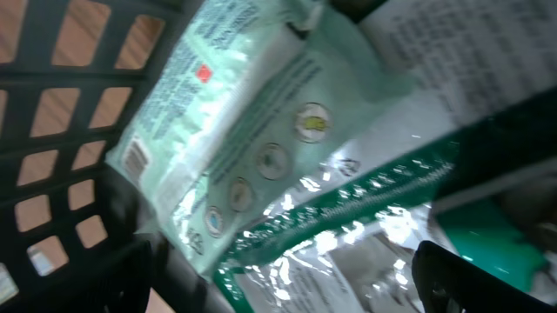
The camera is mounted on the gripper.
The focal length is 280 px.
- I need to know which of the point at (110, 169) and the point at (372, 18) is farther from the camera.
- The more distant is the point at (110, 169).
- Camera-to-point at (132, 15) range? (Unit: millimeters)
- The point at (132, 15) sits about 104 mm away.
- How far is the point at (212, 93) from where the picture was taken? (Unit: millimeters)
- It's about 103 mm away.
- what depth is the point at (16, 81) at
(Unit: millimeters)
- Roughly 92 mm.
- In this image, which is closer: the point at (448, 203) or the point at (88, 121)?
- It looks like the point at (448, 203) is nearer.
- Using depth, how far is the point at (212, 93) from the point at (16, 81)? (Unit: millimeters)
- It's about 64 mm.
